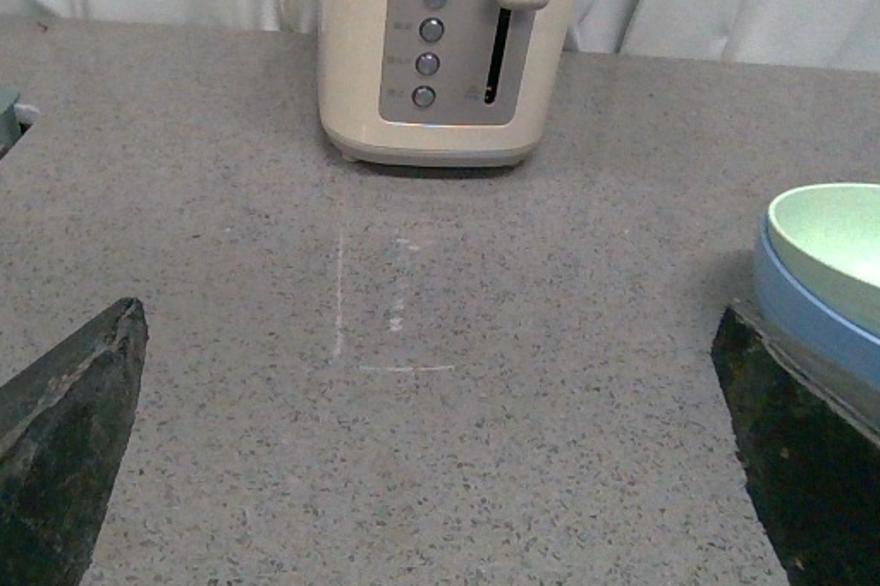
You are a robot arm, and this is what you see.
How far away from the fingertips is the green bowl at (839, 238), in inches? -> approximately 14.7 in
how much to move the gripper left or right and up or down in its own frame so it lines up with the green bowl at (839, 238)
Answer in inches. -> right by 10.1 in; down by 5.5 in
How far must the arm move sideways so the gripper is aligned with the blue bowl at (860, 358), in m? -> right by 0.196 m
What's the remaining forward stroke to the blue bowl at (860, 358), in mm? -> approximately 130 mm
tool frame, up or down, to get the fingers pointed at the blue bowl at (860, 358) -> down
